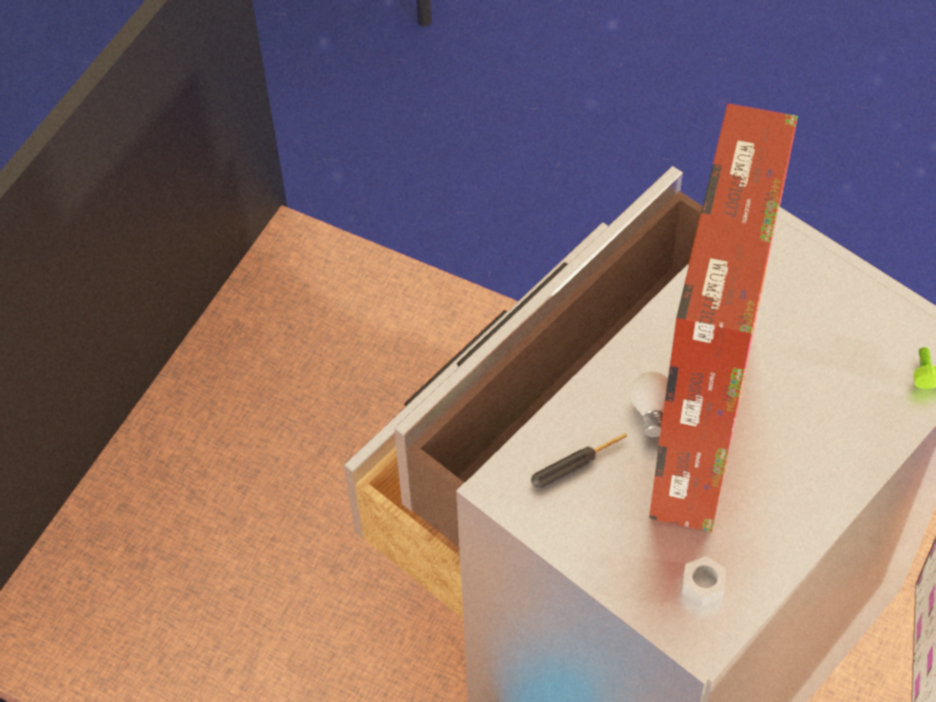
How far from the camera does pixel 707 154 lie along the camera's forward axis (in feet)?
10.759

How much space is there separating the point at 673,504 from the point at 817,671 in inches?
17.90

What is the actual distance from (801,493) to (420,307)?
783mm

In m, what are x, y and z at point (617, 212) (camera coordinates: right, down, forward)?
(0.273, -0.253, 3.208)

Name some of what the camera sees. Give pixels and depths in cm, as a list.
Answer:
- box (720, 314): 121.1 cm
- bulb (649, 400): 148.0 cm

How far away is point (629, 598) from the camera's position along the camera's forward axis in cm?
141.2

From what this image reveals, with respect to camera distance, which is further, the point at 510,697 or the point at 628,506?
the point at 510,697

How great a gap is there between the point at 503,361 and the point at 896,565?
496 mm

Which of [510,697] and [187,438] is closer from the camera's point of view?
[510,697]

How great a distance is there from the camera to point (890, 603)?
6.286 feet

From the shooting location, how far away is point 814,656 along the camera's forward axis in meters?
1.711

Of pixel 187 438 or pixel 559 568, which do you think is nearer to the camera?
pixel 559 568

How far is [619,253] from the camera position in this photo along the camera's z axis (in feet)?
5.425

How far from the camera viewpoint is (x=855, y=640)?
73.64 inches

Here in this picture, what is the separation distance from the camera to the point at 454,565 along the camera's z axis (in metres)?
1.652

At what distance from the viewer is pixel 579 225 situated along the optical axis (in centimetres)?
319.2

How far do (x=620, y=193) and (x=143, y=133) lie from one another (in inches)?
59.83

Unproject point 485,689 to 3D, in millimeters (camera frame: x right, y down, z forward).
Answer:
(17, 342, 1775)
